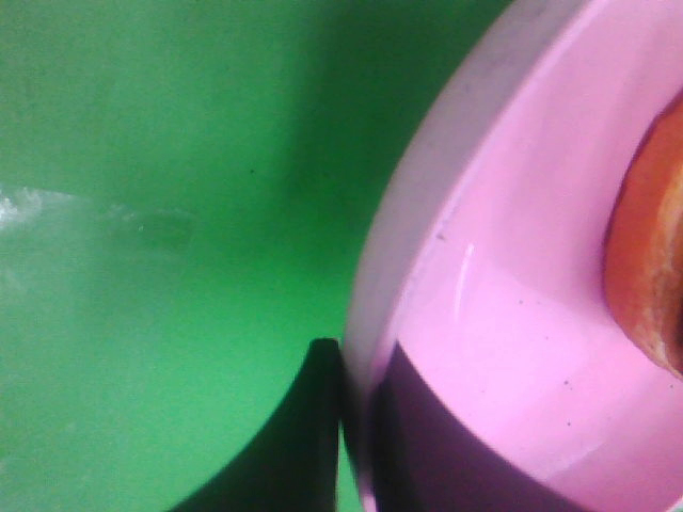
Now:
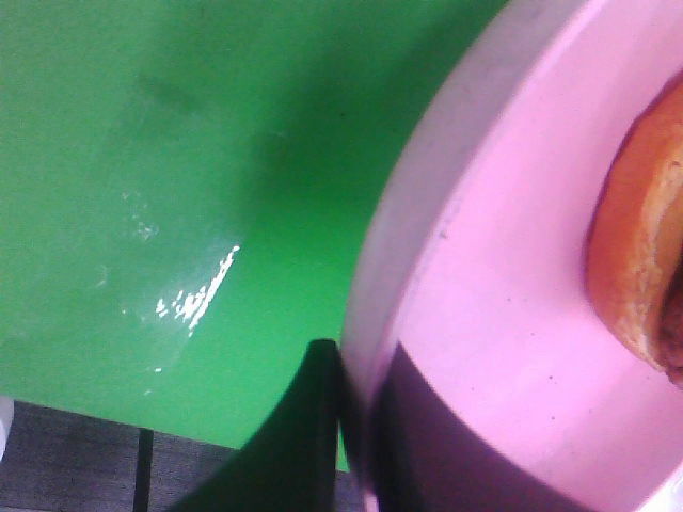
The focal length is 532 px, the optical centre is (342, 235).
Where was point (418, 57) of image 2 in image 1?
[333, 66]
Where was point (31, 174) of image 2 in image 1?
out of view
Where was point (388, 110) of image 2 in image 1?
[306, 142]
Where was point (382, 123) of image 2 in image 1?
[301, 160]
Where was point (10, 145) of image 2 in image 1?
out of view
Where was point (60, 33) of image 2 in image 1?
out of view
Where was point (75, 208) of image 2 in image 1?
out of view
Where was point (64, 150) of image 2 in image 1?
out of view
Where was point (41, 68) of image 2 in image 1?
out of view
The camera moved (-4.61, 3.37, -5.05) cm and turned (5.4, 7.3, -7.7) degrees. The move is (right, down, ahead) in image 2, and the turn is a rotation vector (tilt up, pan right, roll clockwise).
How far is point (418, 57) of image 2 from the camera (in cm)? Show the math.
Same point in image 1: (333, 66)
Lens distortion: small
With the camera's turn undone = (333, 66) rotated by (-5.4, -7.3, 7.7) degrees = (285, 114)
Disparity in x = 285 - 418 = -133 px
Pixels from centre = 285 - 342 = -57 px
Depth = (focal length * move right - pixels from centre * move ahead) / disparity = (532 * (-4.61) - (-57) * (-5.05)) / (-133) = (-2452.52 - 287.85) / (-133) = -2740.37 / (-133) = 20.6 cm
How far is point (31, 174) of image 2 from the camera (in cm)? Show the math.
Same point in image 1: out of view, so can't triangulate
Depth by eye ~ 17.2 cm
